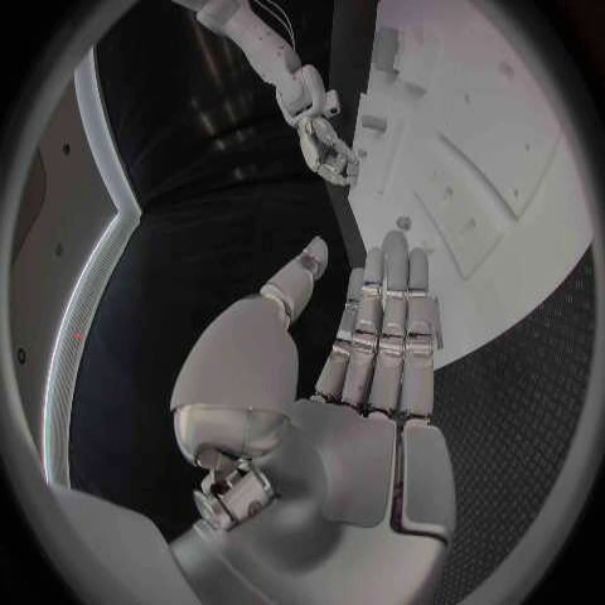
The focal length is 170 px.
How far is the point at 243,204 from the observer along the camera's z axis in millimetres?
1232

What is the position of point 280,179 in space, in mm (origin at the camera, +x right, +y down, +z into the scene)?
(-215, -842, 1330)

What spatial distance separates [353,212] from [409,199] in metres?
0.243

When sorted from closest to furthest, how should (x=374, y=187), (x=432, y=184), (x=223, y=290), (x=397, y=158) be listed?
(x=432, y=184)
(x=397, y=158)
(x=374, y=187)
(x=223, y=290)

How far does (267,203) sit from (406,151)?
1.223 metres

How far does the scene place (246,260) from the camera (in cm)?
94.3

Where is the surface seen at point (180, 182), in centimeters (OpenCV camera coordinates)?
(-116.6, -89.8, 120.6)

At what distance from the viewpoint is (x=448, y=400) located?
5.77 inches

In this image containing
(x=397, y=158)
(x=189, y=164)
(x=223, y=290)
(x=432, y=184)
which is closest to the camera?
(x=432, y=184)

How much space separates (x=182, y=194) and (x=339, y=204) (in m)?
1.624

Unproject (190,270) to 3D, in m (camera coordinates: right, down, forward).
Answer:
(-0.705, -0.156, 0.915)

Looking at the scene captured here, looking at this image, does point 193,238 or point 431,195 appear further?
point 193,238

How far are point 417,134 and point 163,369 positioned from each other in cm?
96.3

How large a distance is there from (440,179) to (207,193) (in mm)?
1784

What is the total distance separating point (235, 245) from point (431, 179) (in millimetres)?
1058

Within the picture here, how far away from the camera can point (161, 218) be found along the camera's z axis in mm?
1226

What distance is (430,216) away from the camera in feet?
0.521

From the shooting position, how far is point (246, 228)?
1.080 meters

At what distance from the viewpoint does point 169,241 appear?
3.497 feet

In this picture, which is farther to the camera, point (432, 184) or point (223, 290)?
point (223, 290)

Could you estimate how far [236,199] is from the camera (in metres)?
1.282

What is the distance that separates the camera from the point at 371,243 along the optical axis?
13.41 inches
